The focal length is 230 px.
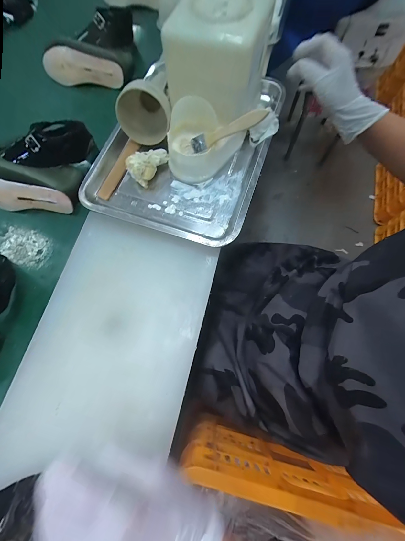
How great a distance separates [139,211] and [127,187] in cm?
6.0

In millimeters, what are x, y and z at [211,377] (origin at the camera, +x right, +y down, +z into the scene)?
(17, 207, 437)

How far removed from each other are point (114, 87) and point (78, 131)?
23.5 cm

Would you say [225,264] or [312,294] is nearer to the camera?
[312,294]

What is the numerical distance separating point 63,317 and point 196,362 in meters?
0.247

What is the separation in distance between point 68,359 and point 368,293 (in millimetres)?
397

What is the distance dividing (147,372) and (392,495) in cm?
27.4

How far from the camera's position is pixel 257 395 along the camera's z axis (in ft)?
1.222

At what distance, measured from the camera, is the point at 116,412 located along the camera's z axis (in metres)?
0.296

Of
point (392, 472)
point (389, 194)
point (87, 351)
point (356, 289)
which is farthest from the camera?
point (389, 194)

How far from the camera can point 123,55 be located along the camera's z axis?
567mm

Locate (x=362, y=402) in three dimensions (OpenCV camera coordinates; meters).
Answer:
(0.133, 0.110, 0.189)

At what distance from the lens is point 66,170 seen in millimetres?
451

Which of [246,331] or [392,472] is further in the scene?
[246,331]

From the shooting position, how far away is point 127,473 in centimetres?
19.3

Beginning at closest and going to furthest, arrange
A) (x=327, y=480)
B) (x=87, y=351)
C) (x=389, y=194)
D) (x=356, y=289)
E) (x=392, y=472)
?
(x=392, y=472) → (x=356, y=289) → (x=87, y=351) → (x=327, y=480) → (x=389, y=194)

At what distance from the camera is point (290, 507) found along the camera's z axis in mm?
290

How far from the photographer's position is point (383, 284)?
0.218m

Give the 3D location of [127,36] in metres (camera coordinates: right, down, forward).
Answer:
(-0.200, -0.627, 0.608)

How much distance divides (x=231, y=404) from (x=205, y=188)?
1.312 ft

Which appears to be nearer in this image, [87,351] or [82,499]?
[82,499]

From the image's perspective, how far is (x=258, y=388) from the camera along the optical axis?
0.370m

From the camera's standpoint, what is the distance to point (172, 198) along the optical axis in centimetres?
40.6
